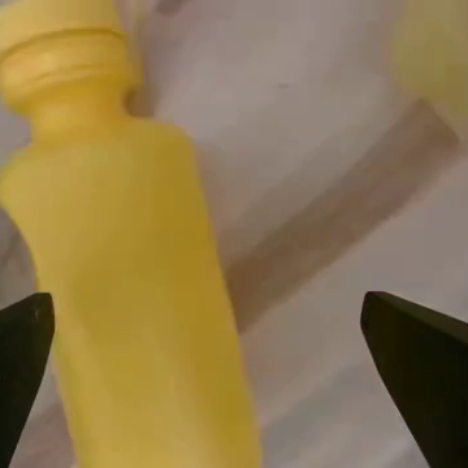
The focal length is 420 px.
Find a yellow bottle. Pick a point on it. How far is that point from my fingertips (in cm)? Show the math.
Where the fingertips would meet: at (215, 311), depth ≈ 11.0 cm
Yellow bottle: at (100, 195), depth ≈ 12.9 cm
Forward = object depth - fingertip depth = 12.9 - 11.0 = 1.9 cm
Right of the fingertips ≈ -3.3 cm
Down from the fingertips ≈ -3.2 cm
Total distance = √(forward² + right² + down²) = √(1.9² + (-3.3)² + (-3.2)²) = 5.0 cm
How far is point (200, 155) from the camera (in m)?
0.18
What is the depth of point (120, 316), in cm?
13.6
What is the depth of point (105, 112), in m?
0.14
